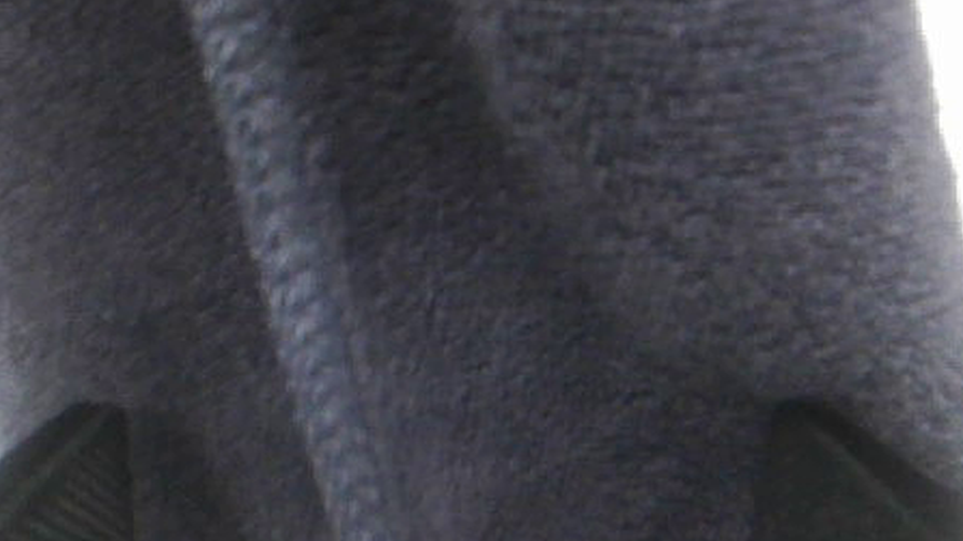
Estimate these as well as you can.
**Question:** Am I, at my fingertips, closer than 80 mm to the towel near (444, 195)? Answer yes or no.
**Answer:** Yes

